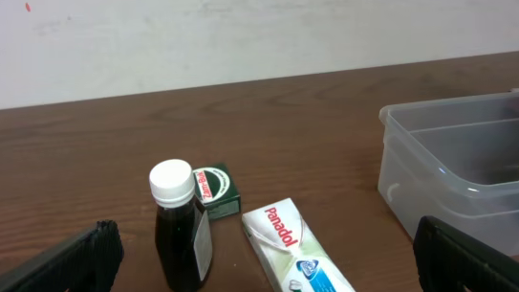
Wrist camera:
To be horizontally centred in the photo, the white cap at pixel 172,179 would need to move right.
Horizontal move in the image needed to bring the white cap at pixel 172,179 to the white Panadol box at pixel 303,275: right.
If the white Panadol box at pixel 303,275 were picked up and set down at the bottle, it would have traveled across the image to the left.
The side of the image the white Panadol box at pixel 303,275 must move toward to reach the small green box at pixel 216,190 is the left.
